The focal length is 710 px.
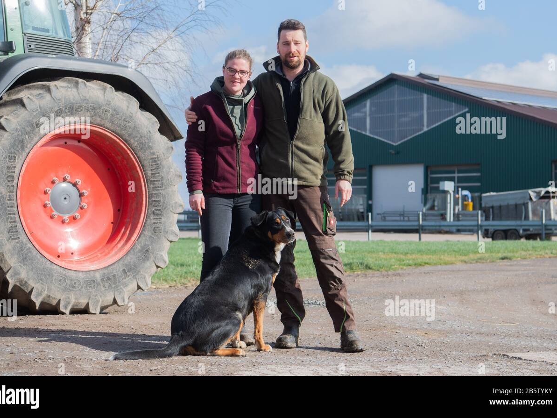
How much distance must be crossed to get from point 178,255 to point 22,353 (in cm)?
953

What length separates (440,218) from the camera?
36.6 meters

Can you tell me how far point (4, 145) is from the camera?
5302 millimetres

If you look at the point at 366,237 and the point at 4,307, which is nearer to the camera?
the point at 4,307

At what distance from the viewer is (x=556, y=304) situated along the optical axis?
27.1 feet

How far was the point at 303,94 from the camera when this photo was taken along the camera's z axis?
17.2 ft

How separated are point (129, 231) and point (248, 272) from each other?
1663 mm

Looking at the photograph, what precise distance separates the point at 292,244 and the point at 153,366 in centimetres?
154

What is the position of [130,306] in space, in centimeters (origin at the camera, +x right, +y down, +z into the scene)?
(-149, 98, 714)

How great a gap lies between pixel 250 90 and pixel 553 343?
10.1 ft

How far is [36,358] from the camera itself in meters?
4.34

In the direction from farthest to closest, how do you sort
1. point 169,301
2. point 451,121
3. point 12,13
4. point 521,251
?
point 451,121
point 521,251
point 169,301
point 12,13

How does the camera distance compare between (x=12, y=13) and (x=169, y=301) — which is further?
(x=169, y=301)

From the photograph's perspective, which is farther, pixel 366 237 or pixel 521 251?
pixel 366 237

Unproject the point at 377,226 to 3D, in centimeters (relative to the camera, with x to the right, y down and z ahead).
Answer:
(352, 63, 2525)

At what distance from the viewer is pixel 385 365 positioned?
4.40 metres

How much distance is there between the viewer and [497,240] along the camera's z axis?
22750mm

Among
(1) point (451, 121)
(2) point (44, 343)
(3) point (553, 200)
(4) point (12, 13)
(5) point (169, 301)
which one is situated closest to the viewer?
(2) point (44, 343)

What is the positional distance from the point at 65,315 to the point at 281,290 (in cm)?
205

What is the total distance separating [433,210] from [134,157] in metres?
36.0

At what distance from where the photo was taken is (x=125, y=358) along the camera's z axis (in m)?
4.27

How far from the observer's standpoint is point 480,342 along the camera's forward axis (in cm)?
558

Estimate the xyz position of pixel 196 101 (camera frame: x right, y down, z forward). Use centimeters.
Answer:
(-61, -80, 530)
